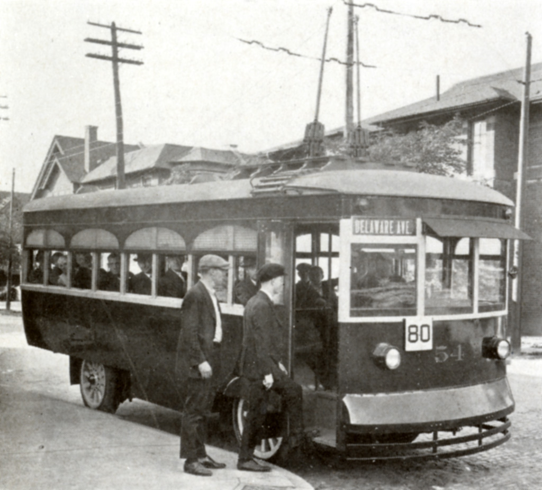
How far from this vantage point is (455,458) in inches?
316

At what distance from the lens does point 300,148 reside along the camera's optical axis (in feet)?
30.0

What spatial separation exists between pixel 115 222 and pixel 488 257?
4.67 m

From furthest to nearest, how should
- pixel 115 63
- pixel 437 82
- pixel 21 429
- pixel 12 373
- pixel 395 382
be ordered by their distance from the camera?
pixel 437 82 > pixel 115 63 > pixel 12 373 > pixel 21 429 > pixel 395 382

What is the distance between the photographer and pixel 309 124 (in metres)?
9.04

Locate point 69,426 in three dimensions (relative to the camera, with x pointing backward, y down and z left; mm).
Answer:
(-8359, 1917, 2127)

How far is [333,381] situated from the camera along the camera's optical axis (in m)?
7.50

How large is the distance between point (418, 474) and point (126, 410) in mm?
4779

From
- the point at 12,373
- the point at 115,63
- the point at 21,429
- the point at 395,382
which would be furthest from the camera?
the point at 115,63

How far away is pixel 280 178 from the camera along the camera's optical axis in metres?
7.61

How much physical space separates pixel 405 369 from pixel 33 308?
6871mm

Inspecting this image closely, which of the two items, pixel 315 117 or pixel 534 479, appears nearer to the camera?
pixel 534 479

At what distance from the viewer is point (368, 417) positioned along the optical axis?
6.56 m

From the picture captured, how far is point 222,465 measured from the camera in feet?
22.4

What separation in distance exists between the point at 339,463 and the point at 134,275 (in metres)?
3.41

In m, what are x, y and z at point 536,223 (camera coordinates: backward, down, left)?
(-25.78, -0.69, -8.64)

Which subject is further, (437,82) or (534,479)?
(437,82)

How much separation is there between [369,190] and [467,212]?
107 cm

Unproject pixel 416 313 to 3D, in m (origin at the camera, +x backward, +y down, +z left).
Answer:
(-6.92, 0.60, -1.27)

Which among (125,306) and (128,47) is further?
(128,47)

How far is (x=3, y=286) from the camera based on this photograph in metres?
40.8

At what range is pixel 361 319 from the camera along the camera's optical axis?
6750mm

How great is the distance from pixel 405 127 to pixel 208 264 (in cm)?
2339
